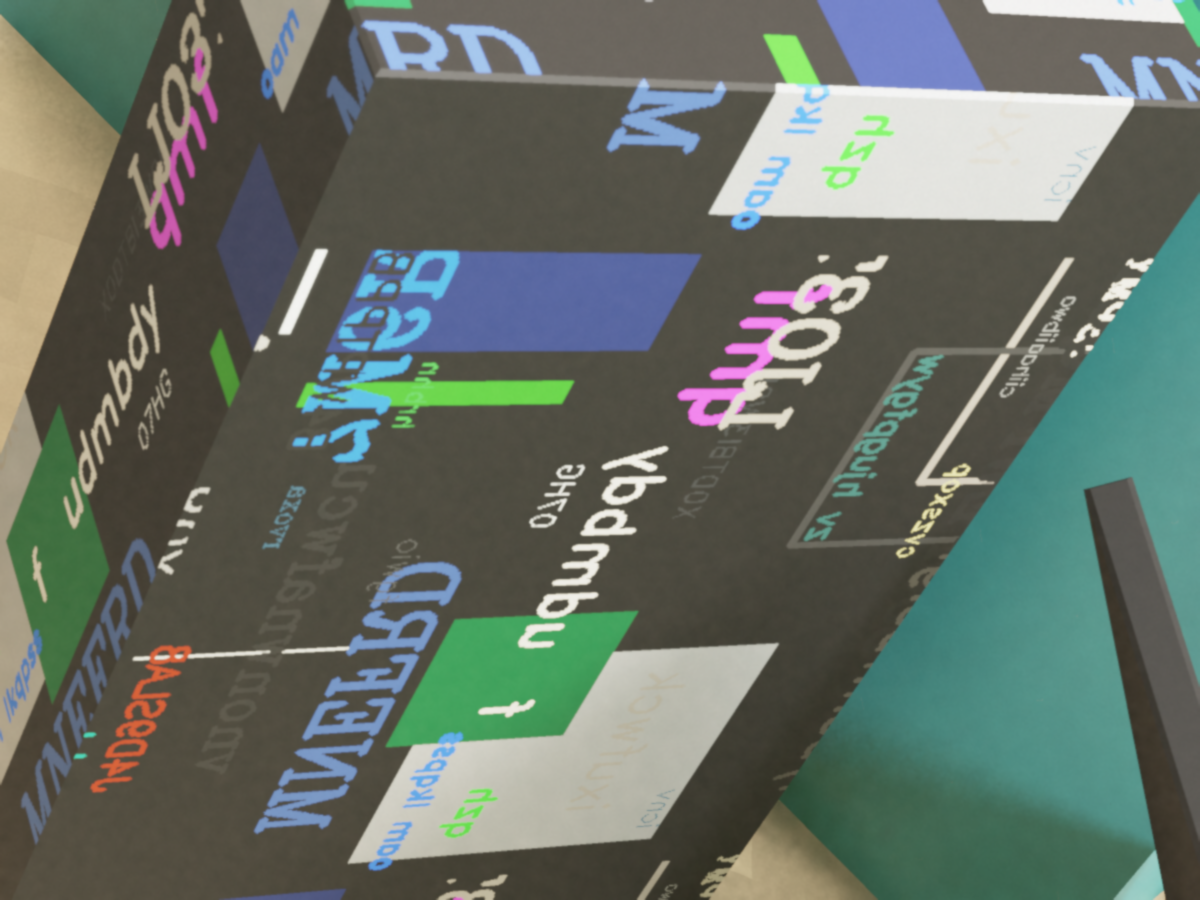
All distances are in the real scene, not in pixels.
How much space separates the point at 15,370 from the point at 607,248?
0.24m

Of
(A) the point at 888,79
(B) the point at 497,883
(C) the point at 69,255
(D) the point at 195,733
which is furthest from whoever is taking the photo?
(C) the point at 69,255

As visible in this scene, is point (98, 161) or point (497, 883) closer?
point (497, 883)

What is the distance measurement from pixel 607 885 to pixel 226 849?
89mm

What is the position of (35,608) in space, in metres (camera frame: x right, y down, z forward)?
(-0.095, 0.027, 0.576)

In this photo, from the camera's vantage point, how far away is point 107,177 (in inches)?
21.37

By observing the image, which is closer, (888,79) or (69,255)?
(888,79)

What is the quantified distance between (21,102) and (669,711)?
0.24 m

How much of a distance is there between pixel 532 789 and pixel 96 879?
3.15 inches

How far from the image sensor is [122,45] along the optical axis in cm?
75.6

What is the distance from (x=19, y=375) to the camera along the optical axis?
0.71 meters

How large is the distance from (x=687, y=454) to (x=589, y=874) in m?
0.13

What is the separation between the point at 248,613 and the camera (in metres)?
0.54

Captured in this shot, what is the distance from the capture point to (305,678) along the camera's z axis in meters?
0.56

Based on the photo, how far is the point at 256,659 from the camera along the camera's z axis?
55.5 cm

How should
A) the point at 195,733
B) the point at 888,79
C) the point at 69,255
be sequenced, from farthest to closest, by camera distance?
the point at 69,255, the point at 195,733, the point at 888,79

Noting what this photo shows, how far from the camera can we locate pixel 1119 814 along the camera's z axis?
0.65 metres

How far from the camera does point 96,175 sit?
75.7cm

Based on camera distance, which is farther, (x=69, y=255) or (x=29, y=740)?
(x=69, y=255)

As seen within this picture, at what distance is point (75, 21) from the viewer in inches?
30.07

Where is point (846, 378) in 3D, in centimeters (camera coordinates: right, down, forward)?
(3.9, -1.1, 54.7)

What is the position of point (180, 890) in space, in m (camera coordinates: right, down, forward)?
(-0.074, 0.078, 0.606)

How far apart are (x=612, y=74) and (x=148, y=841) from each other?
7.28 inches
